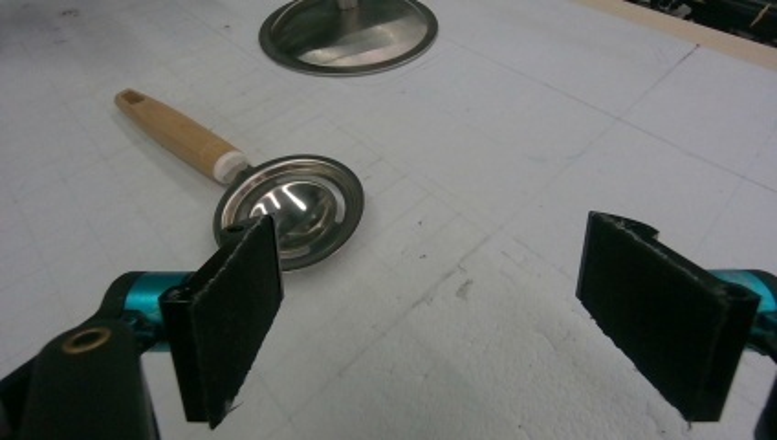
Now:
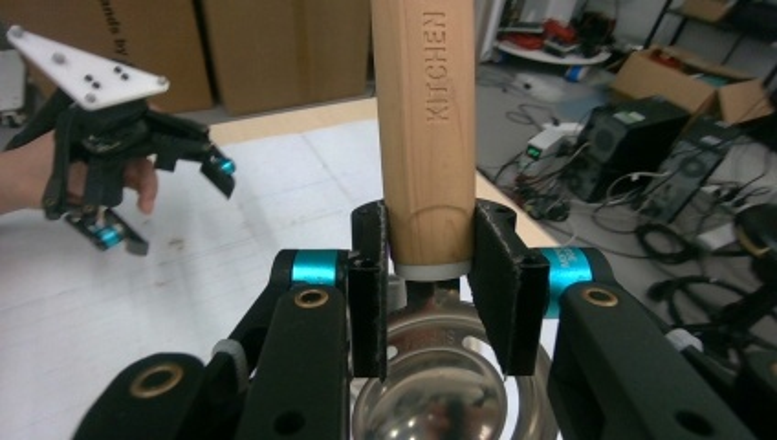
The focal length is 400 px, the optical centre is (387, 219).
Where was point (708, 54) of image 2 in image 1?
out of view
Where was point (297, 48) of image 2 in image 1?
out of view
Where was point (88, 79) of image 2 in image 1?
out of view
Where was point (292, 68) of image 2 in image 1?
out of view
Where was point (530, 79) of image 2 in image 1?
out of view
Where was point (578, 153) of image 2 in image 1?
out of view
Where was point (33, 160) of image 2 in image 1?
out of view
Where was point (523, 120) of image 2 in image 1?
out of view
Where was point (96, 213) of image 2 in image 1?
out of view
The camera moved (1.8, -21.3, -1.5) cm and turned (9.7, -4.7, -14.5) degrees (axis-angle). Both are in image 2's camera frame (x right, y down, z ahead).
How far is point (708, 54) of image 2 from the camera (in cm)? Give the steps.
Same point in image 1: out of view, so can't triangulate
Estimated depth ~ 265.0 cm
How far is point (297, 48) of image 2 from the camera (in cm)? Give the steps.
Same point in image 1: out of view, so can't triangulate
Estimated depth ~ 184.5 cm
